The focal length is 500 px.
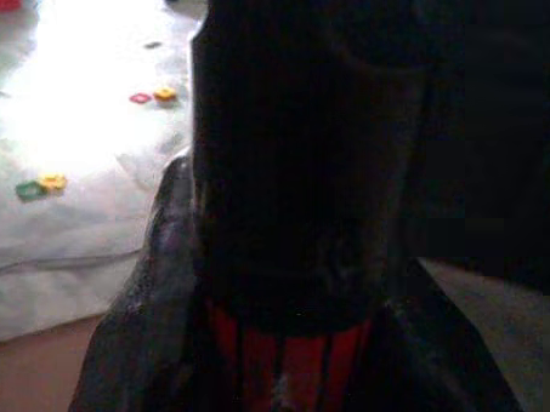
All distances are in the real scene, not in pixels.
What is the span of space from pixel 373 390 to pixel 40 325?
1.12 meters

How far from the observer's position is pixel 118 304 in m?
0.06

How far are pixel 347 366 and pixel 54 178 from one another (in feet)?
5.10

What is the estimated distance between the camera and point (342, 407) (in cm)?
7.0

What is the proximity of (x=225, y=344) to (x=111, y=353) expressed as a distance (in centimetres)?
1.4

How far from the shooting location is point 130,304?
0.204ft

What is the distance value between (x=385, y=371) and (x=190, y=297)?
2.6 centimetres

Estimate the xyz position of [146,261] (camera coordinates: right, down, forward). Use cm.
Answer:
(-1.8, 0.8, 6.8)

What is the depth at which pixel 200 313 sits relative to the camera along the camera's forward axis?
0.06 m

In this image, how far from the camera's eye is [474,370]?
0.06m

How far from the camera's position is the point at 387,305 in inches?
2.53

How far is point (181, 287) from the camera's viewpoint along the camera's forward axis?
6.3 cm

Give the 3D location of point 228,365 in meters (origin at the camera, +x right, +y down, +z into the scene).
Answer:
(-0.006, 0.021, 0.064)

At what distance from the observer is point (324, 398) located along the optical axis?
0.216ft

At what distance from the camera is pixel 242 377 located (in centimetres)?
6.4

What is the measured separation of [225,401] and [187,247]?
2.2 centimetres

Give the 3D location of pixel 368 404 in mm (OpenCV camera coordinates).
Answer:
(12, 25, 66)
